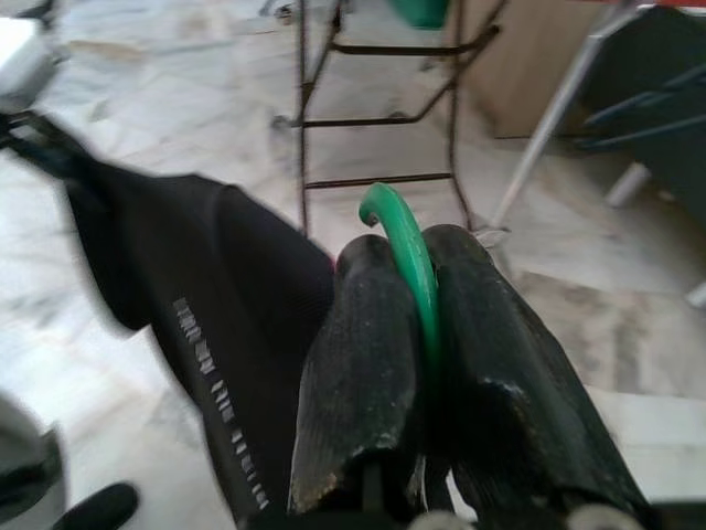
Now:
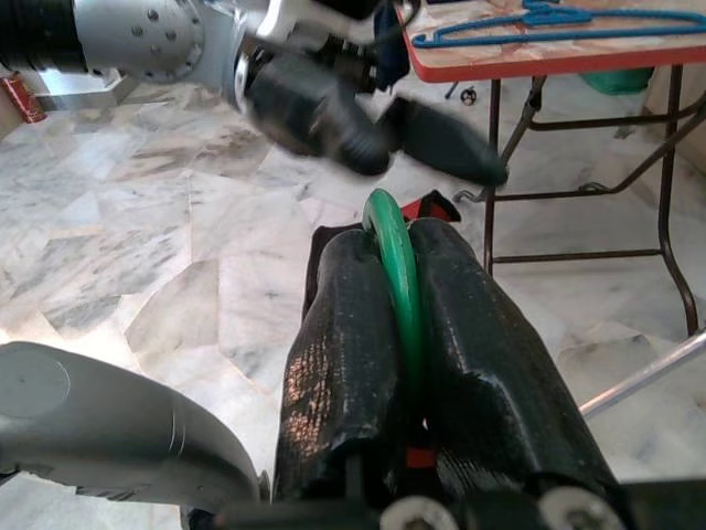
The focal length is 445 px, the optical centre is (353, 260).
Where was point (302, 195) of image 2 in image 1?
[96, 115]
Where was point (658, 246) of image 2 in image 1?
[449, 170]
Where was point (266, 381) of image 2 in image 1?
[66, 329]
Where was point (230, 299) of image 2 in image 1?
[8, 241]
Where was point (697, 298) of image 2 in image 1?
[475, 214]
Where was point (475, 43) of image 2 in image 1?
out of view
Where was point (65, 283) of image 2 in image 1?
out of view
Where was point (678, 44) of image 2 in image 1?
out of view
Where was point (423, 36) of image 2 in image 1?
out of view
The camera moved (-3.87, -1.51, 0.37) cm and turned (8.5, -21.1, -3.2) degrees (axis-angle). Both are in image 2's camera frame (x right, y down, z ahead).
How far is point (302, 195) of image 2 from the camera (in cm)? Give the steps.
In image 1: (96, 115)
Lens distortion: small
With the camera's turn undone = (96, 115) rotated by (-8.5, 21.1, 3.2) degrees = (294, 191)
Parallax in x = 294 - 302 = -8 px, too small to triangulate
Estimated depth ≈ 154.7 cm
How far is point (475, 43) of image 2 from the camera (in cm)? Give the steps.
In image 1: out of view, so can't triangulate
Estimated depth ≈ 59.4 cm
